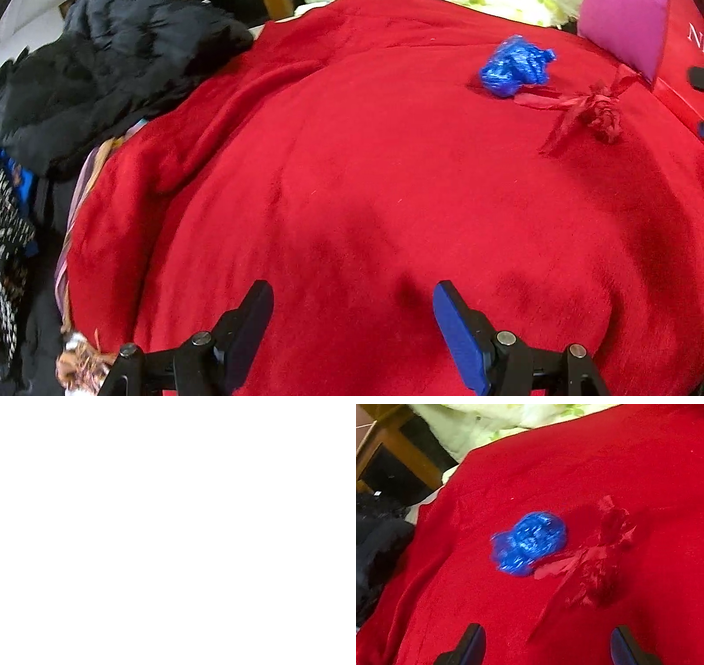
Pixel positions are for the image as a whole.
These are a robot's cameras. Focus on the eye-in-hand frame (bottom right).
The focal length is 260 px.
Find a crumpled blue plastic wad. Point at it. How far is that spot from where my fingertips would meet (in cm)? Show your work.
Where the fingertips would meet: pixel (547, 629), depth ≈ 12.9 cm
Crumpled blue plastic wad: pixel (529, 542), depth ≈ 32.1 cm
Ahead = object depth - fingertip depth = 32.1 - 12.9 = 19.2 cm
Right of the fingertips ≈ -2.1 cm
Down from the fingertips ≈ -5.6 cm
Distance = √(ahead² + right² + down²) = √(19.2² + (-2.1)² + (-5.6)²) = 20.1 cm
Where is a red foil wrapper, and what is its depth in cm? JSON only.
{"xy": [594, 566], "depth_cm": 25.1}
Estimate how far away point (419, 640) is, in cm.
44.3
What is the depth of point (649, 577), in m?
0.23
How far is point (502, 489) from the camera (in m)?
0.58
